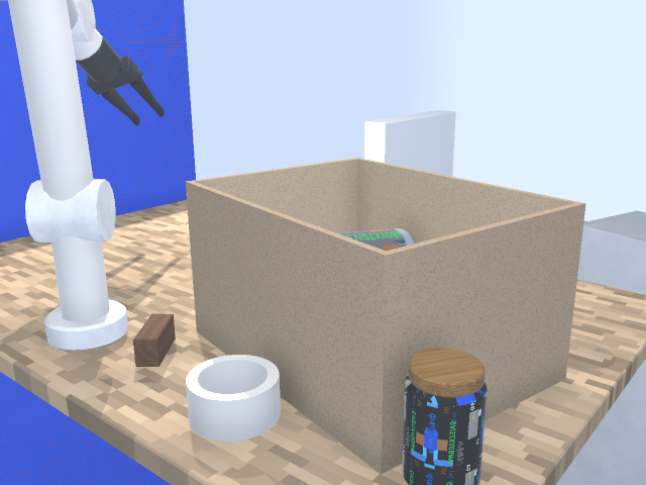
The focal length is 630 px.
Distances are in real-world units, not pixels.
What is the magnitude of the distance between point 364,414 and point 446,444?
0.300 ft

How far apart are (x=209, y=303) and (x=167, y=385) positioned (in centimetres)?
13.2

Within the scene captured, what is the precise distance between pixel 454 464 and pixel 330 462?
0.13 meters

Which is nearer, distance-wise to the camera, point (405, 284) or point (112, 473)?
point (405, 284)

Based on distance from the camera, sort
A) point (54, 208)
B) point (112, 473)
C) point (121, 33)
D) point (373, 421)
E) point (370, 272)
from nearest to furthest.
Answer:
point (370, 272), point (373, 421), point (54, 208), point (121, 33), point (112, 473)

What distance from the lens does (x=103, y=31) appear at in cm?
144.1

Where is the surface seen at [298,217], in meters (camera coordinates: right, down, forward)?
(-0.038, -0.038, 0.963)

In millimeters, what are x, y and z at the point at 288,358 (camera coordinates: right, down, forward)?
(-39, 129, 709)

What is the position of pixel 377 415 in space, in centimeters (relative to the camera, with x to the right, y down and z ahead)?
(5.0, 16.2, 59.2)

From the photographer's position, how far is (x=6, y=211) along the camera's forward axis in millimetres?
1344

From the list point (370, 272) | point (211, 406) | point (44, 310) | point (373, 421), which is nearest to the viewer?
point (370, 272)

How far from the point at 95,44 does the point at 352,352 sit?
2.608ft

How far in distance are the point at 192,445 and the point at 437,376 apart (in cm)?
27.4

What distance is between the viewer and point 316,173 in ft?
3.16

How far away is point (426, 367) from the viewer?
1.829 feet

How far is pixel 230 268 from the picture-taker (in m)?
0.79

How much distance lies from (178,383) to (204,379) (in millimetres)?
79

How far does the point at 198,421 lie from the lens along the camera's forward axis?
665 mm

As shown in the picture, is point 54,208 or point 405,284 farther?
point 54,208

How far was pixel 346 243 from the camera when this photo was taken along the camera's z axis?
0.58m

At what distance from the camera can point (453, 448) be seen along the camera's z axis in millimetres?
546

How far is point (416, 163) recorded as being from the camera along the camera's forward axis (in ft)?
8.70
